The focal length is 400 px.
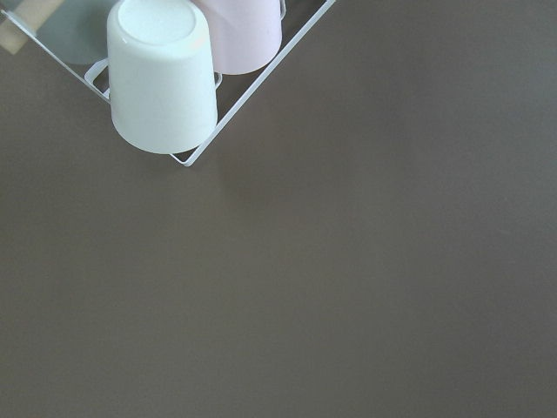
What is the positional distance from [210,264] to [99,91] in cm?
17.6

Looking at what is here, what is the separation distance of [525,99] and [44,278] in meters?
0.430

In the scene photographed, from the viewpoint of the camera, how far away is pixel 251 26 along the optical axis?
24.2 cm

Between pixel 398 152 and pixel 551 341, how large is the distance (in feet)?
0.634

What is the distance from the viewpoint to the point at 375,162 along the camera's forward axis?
33.8 cm

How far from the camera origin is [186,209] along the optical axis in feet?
1.114

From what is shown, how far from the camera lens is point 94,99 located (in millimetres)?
352

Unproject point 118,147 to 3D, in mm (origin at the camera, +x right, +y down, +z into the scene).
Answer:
(-137, -55, 346)

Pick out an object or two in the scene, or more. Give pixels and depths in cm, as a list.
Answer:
- upturned white cup [162,77]: 21.7 cm

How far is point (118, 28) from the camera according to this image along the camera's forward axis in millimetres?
205

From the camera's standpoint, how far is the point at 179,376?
1.070ft

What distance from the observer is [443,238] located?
0.331 metres

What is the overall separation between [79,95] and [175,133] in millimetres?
161

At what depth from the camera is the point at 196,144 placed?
0.263 metres

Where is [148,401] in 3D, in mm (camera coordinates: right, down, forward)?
(-104, 152, 323)
